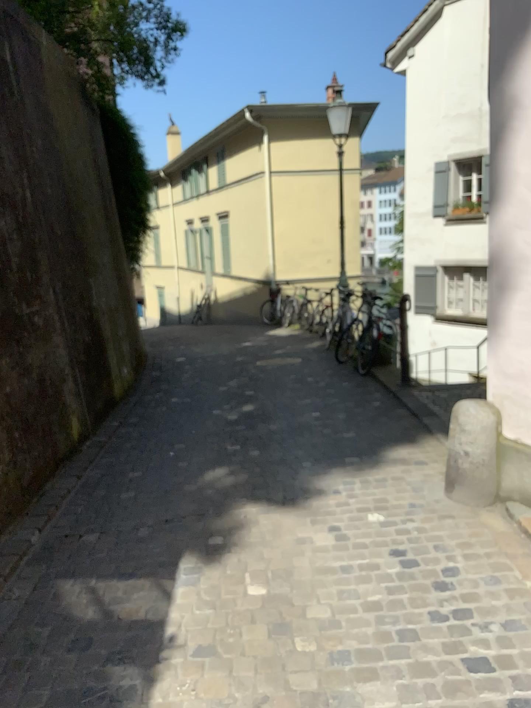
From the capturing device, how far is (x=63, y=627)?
8.02 feet

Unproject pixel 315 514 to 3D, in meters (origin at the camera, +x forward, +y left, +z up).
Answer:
(3.30, -0.27, -0.90)

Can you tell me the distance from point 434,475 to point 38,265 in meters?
3.30

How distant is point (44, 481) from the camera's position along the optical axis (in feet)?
13.3

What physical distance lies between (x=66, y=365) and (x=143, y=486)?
1449 millimetres

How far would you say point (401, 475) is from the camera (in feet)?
12.4

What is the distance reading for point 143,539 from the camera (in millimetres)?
3184

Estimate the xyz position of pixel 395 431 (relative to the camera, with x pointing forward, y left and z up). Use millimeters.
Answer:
(4746, -1025, -632)

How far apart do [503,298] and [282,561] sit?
68.1 inches

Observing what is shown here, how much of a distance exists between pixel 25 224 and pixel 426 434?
3.42 m

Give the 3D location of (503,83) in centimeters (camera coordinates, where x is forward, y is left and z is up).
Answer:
(298, -118, 134)

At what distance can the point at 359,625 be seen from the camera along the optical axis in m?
2.30

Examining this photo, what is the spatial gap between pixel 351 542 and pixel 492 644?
90 cm

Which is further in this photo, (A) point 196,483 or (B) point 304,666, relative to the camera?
(A) point 196,483

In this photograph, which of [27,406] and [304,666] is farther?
[27,406]

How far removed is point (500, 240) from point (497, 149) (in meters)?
0.46

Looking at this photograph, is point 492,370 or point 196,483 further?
point 196,483

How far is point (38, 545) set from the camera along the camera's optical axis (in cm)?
320

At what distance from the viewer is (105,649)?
7.46ft

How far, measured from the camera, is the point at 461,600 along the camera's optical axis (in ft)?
7.90

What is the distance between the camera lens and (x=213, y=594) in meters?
2.59

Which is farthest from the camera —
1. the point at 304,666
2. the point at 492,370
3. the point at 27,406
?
the point at 27,406

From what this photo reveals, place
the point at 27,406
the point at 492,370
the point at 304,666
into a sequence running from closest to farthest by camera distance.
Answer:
the point at 304,666, the point at 492,370, the point at 27,406
